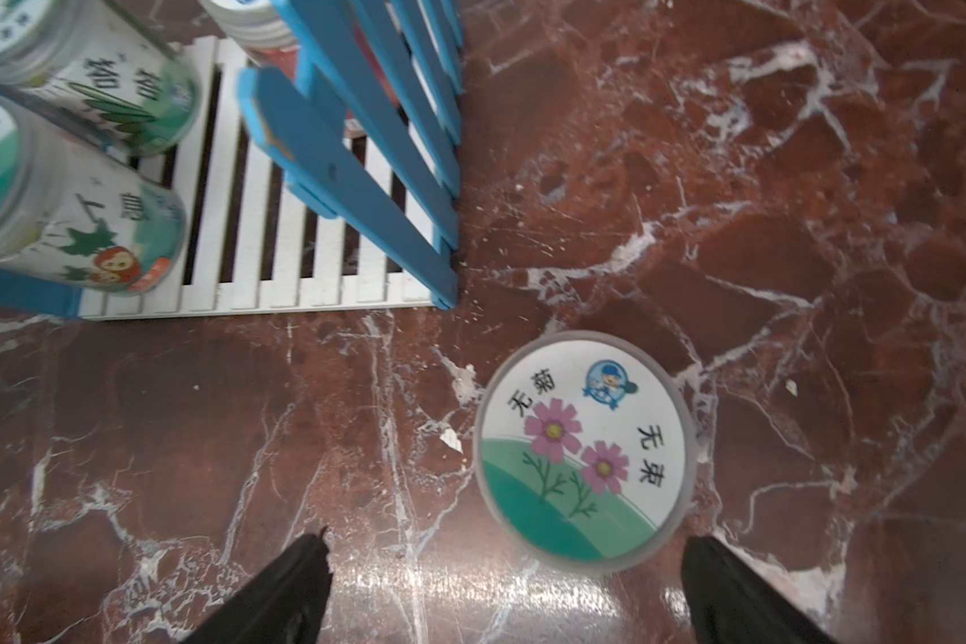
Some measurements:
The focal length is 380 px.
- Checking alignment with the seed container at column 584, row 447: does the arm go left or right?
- Hmm, right.
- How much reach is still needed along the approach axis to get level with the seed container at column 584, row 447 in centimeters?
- That'd be 5.0 cm.
